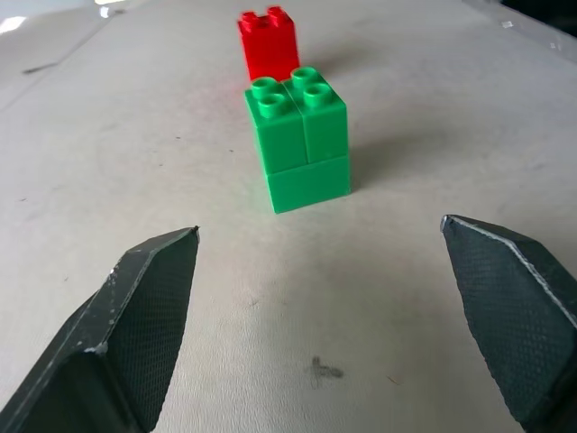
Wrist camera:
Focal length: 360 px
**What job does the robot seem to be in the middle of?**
Picking up or stacking toy bricks

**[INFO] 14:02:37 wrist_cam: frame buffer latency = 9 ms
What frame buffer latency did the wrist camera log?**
9 ms

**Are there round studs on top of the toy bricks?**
Yes, there are round studs.

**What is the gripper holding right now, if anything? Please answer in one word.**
Nothing

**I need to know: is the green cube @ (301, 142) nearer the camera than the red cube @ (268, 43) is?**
yep

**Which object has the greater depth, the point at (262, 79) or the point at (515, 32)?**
the point at (515, 32)

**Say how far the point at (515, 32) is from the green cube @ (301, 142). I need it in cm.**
19.3 cm

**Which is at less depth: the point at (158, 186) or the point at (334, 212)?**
the point at (334, 212)

